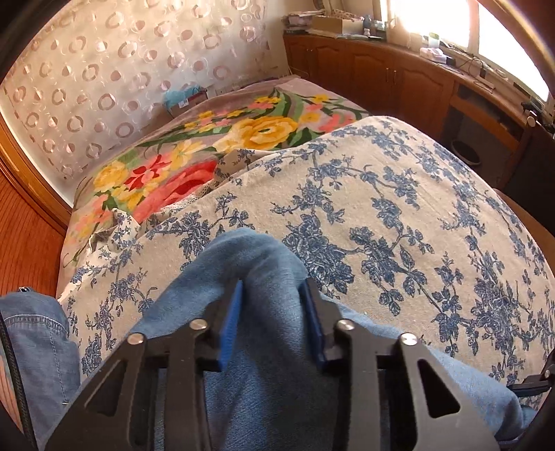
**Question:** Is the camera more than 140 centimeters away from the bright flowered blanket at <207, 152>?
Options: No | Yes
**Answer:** No

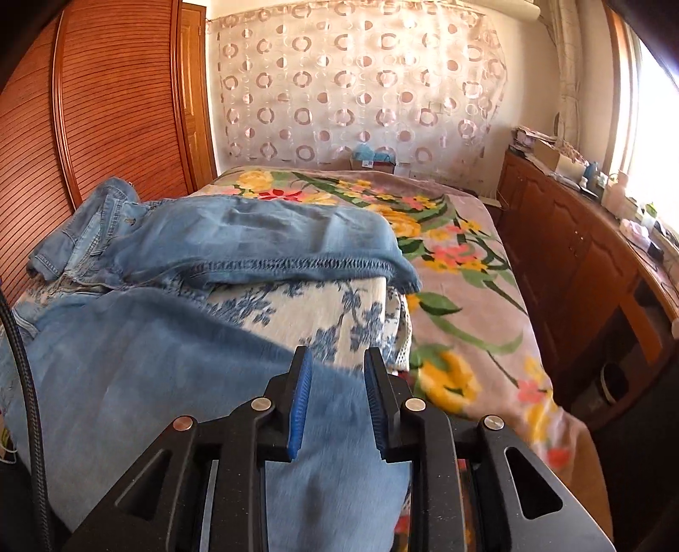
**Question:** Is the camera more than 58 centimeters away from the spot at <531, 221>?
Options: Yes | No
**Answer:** Yes

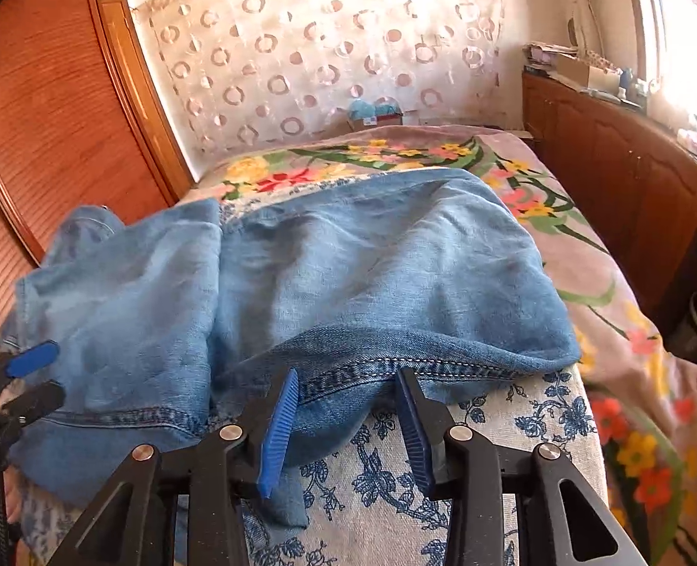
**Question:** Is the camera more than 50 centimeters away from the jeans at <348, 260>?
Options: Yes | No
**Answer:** No

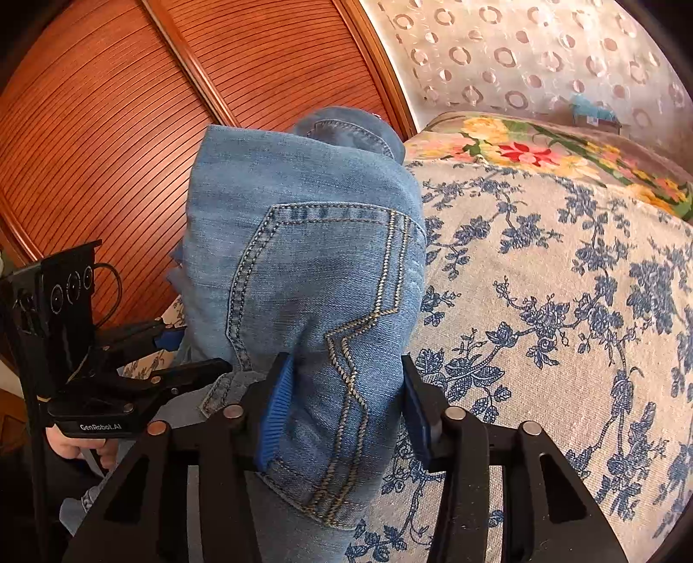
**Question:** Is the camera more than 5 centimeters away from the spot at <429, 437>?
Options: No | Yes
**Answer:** Yes

